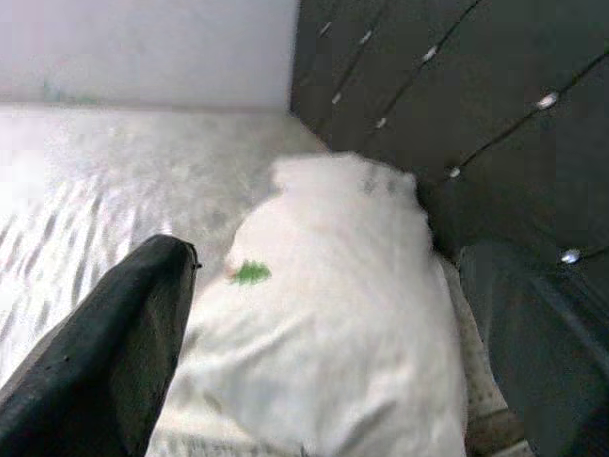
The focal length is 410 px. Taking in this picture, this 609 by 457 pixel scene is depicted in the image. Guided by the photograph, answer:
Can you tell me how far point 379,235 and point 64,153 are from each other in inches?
33.81

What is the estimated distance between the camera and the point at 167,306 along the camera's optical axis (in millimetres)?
83

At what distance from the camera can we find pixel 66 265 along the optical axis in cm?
64.7

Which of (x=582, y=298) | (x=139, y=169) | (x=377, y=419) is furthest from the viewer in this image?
(x=139, y=169)

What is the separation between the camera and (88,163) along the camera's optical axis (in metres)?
0.97

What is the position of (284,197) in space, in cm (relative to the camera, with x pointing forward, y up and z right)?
(62.4, 4.7, -3.1)

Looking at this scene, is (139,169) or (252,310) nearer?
(252,310)

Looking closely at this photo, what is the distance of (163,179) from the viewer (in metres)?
0.95

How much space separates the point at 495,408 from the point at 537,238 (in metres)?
0.26

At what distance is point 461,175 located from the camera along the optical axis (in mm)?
739

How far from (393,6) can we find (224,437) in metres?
0.88

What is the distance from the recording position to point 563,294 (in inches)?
2.83

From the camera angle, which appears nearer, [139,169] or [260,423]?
[260,423]

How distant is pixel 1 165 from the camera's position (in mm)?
912

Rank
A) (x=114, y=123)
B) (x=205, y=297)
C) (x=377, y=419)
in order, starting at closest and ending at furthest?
(x=377, y=419) → (x=205, y=297) → (x=114, y=123)

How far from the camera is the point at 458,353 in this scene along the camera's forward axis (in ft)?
1.44

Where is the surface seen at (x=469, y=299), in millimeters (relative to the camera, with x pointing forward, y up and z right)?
(107, -19, 43)

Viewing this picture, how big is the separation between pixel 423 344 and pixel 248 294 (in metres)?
0.20

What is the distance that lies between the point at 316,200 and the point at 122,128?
2.836 ft

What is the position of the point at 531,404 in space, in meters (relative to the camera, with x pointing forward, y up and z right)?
(0.078, -0.034, 0.043)

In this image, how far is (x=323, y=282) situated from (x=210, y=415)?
0.19m

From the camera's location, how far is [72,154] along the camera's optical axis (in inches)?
39.54

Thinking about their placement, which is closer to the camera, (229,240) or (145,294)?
(145,294)
